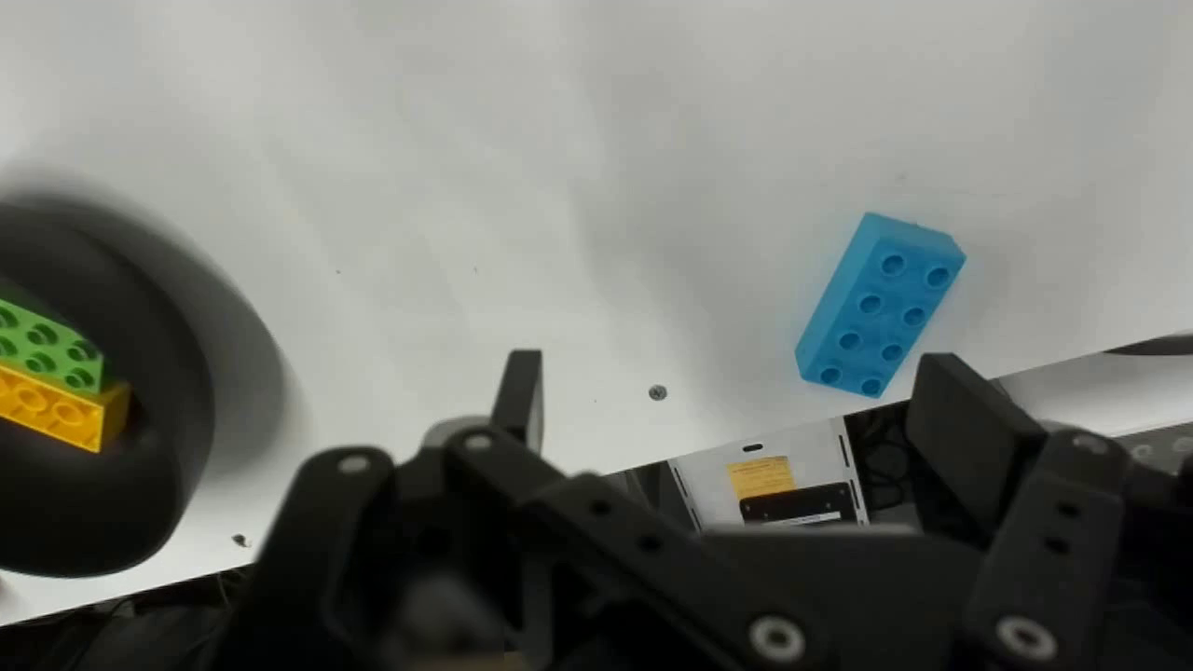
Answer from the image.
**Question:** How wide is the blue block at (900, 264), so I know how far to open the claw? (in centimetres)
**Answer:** My estimate is 3.5 centimetres.

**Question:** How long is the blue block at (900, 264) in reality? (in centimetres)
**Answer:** I make the blue block at (900, 264) about 6.5 centimetres.

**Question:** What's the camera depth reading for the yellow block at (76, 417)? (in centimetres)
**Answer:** It's roughly 30.3 centimetres from the lens.

